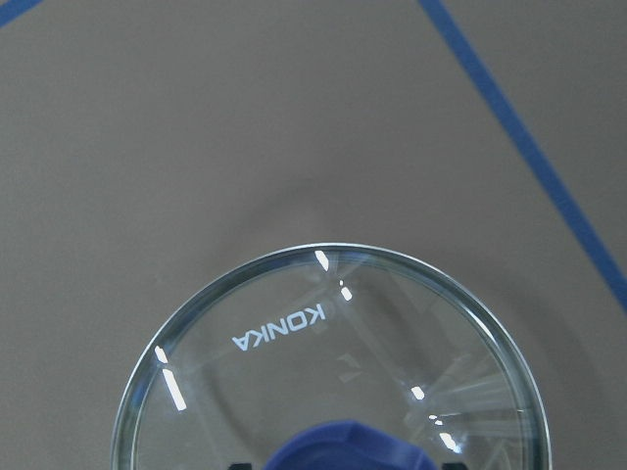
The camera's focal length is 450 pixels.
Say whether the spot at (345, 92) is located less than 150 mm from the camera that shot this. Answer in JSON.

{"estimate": false}

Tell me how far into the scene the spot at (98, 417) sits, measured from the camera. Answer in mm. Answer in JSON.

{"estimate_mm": 238}

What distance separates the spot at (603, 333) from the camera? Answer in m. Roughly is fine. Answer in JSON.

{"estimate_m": 0.24}

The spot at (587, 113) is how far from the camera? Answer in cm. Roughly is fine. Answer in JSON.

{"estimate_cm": 24}

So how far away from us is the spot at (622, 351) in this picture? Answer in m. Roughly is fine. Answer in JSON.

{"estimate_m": 0.24}

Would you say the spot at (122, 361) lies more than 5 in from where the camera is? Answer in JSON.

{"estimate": true}

